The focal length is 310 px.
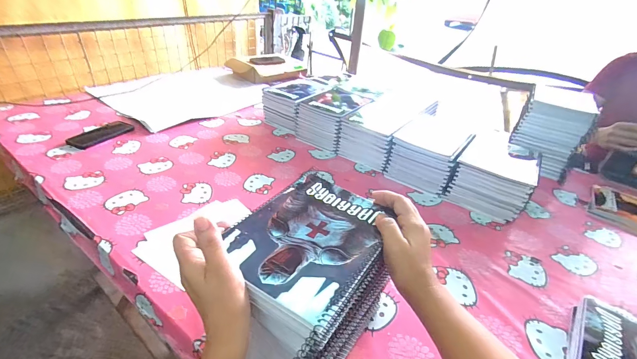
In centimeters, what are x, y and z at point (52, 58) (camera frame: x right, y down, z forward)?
(-95.6, -43.6, 111.5)

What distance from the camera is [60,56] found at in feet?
3.711

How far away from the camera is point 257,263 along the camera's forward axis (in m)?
0.315

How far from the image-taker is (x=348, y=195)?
1.416 ft

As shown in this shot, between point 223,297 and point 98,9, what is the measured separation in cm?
153.3

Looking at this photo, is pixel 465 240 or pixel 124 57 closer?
pixel 465 240

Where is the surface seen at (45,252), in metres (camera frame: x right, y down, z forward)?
(-1.209, 0.323, 1.371)

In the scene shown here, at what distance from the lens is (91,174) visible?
2.468 feet

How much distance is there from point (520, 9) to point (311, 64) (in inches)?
52.23

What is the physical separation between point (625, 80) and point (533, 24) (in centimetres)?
54.9

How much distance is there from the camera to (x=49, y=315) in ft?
4.613

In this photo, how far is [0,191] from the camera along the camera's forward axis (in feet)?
4.088

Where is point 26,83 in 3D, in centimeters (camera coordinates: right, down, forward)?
(-102.1, -33.6, 108.4)

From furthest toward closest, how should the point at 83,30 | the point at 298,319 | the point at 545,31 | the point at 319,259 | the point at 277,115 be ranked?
the point at 545,31
the point at 83,30
the point at 277,115
the point at 319,259
the point at 298,319

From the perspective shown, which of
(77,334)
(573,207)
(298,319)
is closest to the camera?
(298,319)

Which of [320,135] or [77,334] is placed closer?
[320,135]

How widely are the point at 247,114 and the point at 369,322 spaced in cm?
86.6

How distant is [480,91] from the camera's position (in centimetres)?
184.7

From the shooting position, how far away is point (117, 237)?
0.587 metres

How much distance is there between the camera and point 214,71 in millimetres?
1571

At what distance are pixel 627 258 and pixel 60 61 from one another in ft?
5.860

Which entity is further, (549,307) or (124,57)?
(124,57)

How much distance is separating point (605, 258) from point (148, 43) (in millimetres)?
1725
